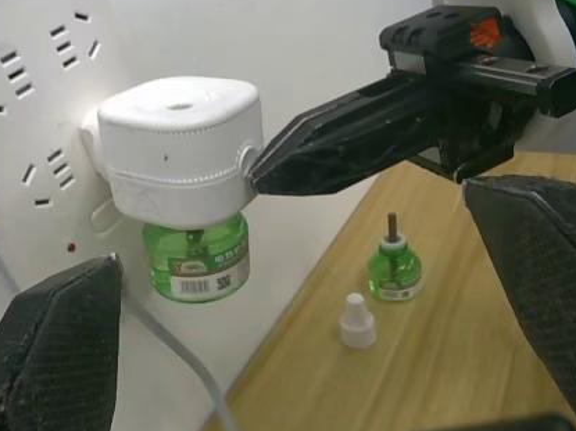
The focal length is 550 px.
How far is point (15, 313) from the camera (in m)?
0.080
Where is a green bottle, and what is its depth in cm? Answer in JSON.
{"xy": [197, 266], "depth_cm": 21.1}
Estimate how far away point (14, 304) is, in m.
0.083
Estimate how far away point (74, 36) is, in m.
0.232
